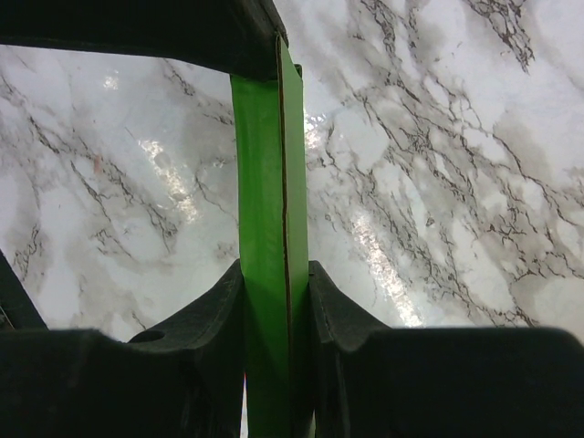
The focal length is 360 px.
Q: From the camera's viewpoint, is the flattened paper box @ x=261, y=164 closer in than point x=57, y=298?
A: yep
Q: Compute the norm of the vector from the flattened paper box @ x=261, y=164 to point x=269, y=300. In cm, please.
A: I'd say 4.3 centimetres.
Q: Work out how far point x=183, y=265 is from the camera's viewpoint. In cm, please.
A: The camera is 24.8 centimetres from point x=183, y=265.
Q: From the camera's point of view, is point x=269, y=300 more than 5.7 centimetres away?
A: yep
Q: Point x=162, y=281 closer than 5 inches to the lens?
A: nope
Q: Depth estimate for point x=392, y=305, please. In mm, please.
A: Estimated at 250 millimetres.
